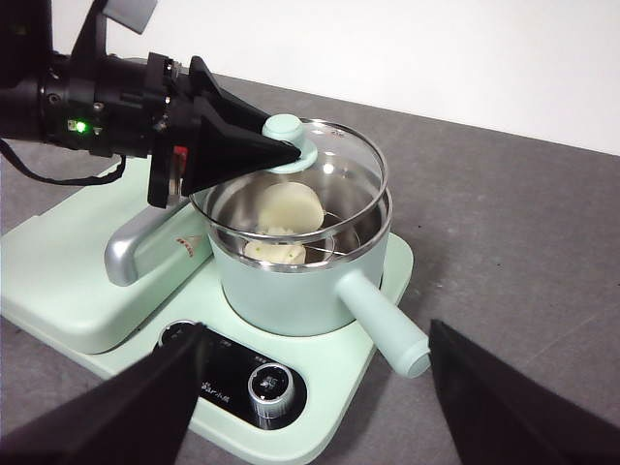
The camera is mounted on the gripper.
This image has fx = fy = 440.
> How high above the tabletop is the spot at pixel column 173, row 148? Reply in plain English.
Relative to the tabletop, the height of the spot at pixel column 173, row 148 is 0.214 m.
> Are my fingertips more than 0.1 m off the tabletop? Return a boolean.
True.
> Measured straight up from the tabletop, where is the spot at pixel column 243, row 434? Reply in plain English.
The spot at pixel column 243, row 434 is 0.056 m above the tabletop.
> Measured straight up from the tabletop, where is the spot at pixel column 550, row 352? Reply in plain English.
Measured up from the tabletop, the spot at pixel column 550, row 352 is at 0.000 m.
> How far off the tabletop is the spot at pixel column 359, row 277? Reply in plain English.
The spot at pixel column 359, row 277 is 0.118 m above the tabletop.
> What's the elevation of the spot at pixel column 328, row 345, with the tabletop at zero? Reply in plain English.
The spot at pixel column 328, row 345 is 0.054 m above the tabletop.
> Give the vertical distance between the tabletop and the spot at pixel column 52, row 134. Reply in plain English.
The spot at pixel column 52, row 134 is 0.227 m above the tabletop.
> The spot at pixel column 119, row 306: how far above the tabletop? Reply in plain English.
Measured up from the tabletop, the spot at pixel column 119, row 306 is at 0.085 m.
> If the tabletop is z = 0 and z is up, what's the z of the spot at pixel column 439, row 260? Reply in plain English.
Measured up from the tabletop, the spot at pixel column 439, row 260 is at 0.000 m.
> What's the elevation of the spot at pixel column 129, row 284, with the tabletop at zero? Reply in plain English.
Measured up from the tabletop, the spot at pixel column 129, row 284 is at 0.089 m.
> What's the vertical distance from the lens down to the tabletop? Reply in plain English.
The camera is 0.363 m above the tabletop.
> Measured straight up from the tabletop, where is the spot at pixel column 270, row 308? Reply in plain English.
Measured up from the tabletop, the spot at pixel column 270, row 308 is at 0.087 m.
